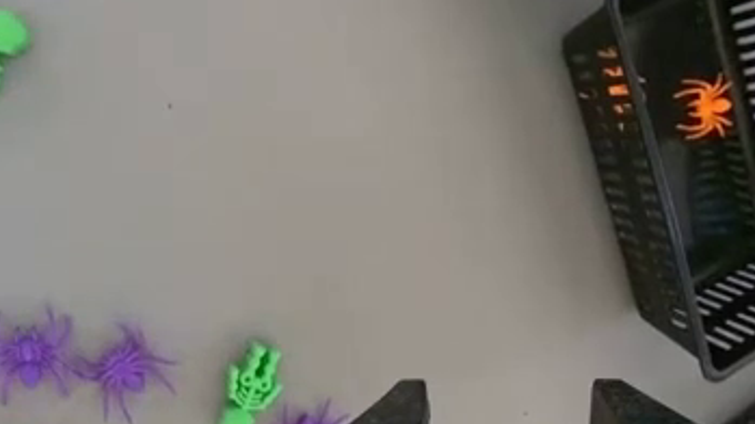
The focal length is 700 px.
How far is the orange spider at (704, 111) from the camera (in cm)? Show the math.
Real span ≈ 2.4 cm
Endpoints: (701, 80), (707, 134)
Span in pixels = √((707 − 701)² + (134 − 80)²) = 54 px
Distance = focal length × real span / span in pixels = 700 × 2.4 / 54 = 31.1 cm
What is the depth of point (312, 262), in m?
0.258
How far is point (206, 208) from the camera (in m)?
0.240
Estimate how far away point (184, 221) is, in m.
0.238
